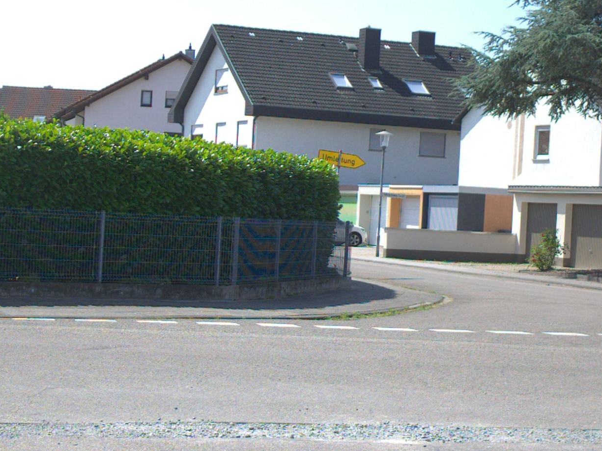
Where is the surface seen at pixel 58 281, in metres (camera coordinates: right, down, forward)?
(-3.47, 0.80, 24.03)

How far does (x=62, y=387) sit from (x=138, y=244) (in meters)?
12.5

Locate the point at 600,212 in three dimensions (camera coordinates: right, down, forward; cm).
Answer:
(988, -44, 5580)

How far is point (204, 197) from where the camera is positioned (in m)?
25.9

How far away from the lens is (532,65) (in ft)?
152

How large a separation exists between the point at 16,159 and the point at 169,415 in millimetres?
12667

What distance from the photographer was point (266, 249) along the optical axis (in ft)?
90.6

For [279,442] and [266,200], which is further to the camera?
[266,200]

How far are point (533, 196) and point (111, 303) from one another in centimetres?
3771

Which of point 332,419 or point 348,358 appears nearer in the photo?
point 332,419

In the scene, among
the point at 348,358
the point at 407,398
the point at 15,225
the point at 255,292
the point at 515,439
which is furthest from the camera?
the point at 255,292

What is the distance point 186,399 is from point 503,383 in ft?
11.4

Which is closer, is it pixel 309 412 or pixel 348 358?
pixel 309 412

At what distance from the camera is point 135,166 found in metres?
25.0

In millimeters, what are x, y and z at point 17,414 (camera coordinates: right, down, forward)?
(-1901, 1267, 11266)

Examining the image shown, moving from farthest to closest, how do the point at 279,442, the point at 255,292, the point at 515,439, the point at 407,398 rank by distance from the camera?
the point at 255,292
the point at 407,398
the point at 515,439
the point at 279,442

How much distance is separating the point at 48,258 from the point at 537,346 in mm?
8163

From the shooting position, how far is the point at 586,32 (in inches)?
1715

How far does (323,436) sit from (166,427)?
102 cm

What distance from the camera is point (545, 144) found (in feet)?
229

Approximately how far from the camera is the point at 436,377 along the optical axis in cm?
1483

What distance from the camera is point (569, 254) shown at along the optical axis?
4879cm

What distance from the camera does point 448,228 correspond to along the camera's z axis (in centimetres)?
5807
